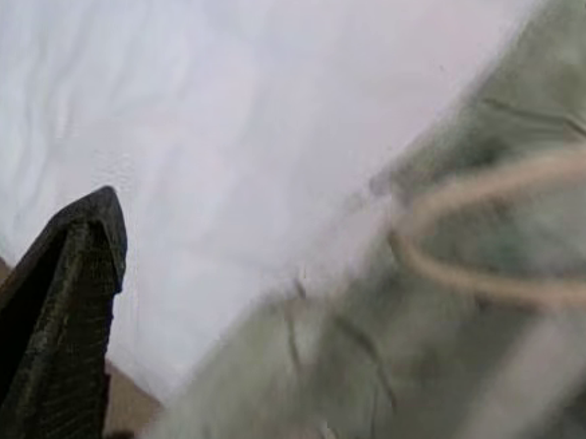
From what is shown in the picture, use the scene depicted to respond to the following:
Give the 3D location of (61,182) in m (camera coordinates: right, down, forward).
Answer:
(-0.186, -0.029, 0.736)

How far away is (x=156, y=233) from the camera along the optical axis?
2.096 ft

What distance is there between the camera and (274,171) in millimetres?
541

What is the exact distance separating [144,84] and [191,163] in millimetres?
79

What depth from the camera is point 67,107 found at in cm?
72.5

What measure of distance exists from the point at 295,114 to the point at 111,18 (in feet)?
0.70

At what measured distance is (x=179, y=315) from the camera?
62.2cm

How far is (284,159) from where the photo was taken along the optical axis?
53.4 centimetres

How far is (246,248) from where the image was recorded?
0.56 m

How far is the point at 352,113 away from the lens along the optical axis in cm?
48.9

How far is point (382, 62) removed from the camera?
472 mm

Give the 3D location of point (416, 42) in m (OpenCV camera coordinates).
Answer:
(0.066, -0.094, 0.456)

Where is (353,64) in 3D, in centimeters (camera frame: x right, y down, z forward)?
(3.5, -8.7, 49.0)

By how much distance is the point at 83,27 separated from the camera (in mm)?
699
